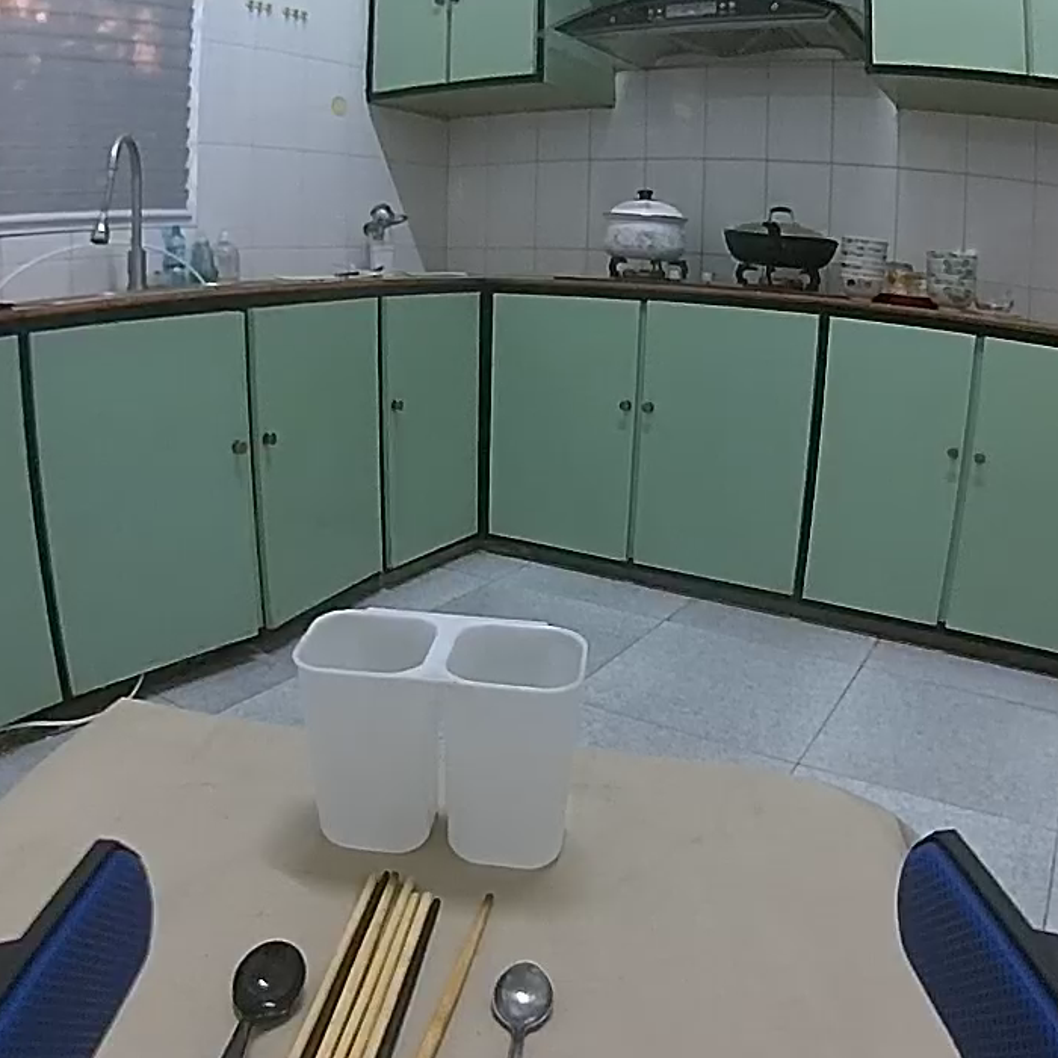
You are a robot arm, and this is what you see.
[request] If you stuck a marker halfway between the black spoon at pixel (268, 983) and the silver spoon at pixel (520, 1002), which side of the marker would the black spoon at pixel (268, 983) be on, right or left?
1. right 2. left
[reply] 2. left
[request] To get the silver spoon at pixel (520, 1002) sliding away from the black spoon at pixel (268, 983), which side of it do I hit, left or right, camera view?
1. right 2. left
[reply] 2. left
